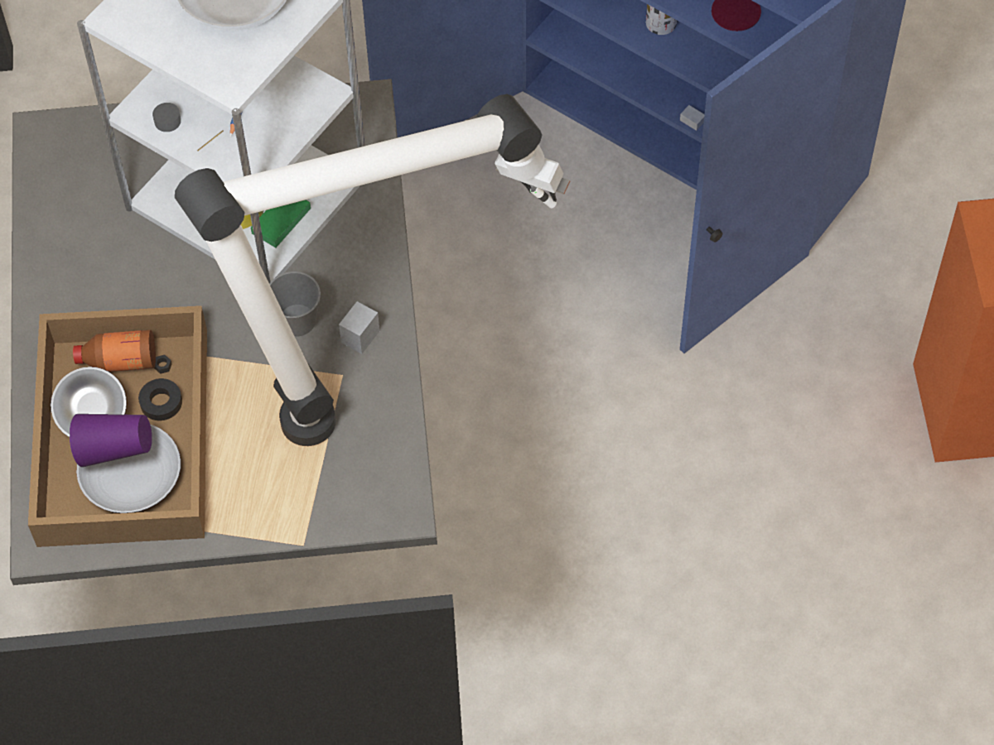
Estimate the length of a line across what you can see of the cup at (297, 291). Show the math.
Actual span ≈ 9.7 cm
Edge pixels: (288, 272), (313, 325)
Apparent span = √((313 − 288)² + (325 − 272)²) = 59 px
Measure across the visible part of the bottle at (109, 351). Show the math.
Actual span ≈ 13.5 cm
Edge pixels: (73, 355), (154, 348)
Apparent span = √((154 − 73)² + (355 − 348)²) = 81 px
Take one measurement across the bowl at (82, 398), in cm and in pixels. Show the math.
Actual span ≈ 11.5 cm
Edge pixels: (51, 411), (120, 384)
Apparent span = √((120 − 51)² + (411 − 384)²) = 74 px
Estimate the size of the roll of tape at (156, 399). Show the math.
Actual span ≈ 6.9 cm
Edge pixels: (138, 399), (181, 399)
Apparent span = 181 − 138 = 43 px
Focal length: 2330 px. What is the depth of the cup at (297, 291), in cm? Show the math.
Depth = focal length × actual span / apparent span = 2330 × 9.7 / 59 = 383.1 cm
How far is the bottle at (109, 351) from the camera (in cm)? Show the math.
Depth = focal length × actual span / apparent span = 2330 × 13.5 / 81 = 388.3 cm
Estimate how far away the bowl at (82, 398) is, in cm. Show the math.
Depth = focal length × actual span / apparent span = 2330 × 11.5 / 74 = 362.1 cm
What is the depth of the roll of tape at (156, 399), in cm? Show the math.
Depth = focal length × actual span / apparent span = 2330 × 6.9 / 43 = 373.9 cm
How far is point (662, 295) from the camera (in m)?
4.878
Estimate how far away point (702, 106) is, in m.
4.894
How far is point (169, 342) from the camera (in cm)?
379.6
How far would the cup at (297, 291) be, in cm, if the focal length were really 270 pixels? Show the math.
Depth = focal length × actual span / apparent span = 270 × 9.7 / 59 = 44.4 cm
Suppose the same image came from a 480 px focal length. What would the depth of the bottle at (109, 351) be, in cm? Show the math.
Depth = focal length × actual span / apparent span = 480 × 13.5 / 81 = 80.0 cm
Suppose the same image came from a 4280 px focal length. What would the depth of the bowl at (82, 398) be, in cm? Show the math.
Depth = focal length × actual span / apparent span = 4280 × 11.5 / 74 = 665.1 cm
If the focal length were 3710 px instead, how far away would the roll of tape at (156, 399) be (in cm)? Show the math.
Depth = focal length × actual span / apparent span = 3710 × 6.9 / 43 = 595.3 cm
